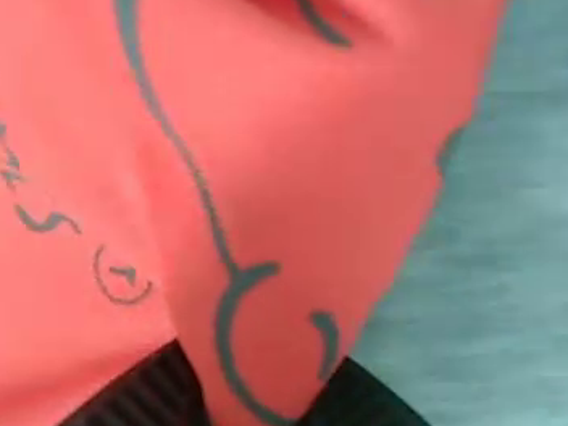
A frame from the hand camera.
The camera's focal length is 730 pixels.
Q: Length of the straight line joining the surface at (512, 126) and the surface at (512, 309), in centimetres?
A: 4.6 centimetres
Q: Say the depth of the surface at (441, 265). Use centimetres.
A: 16.1 centimetres
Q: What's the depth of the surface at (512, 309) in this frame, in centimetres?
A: 16.5 centimetres
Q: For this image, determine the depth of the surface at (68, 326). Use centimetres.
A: 15.4 centimetres
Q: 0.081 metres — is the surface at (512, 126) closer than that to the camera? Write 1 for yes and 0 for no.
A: 0
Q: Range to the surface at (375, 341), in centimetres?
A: 17.5 centimetres
